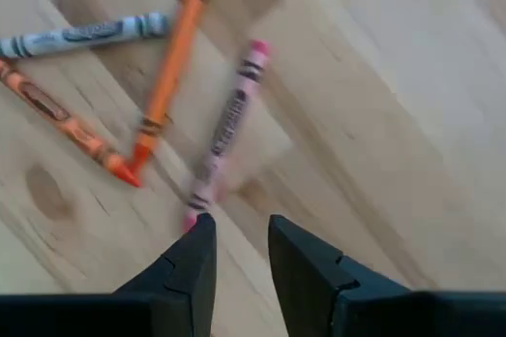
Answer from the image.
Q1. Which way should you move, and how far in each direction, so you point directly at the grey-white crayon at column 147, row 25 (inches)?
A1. left: 1.6; up: 2.7

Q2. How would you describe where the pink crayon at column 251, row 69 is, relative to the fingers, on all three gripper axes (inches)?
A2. right: 0.2; up: 2.0; forward: 1.8

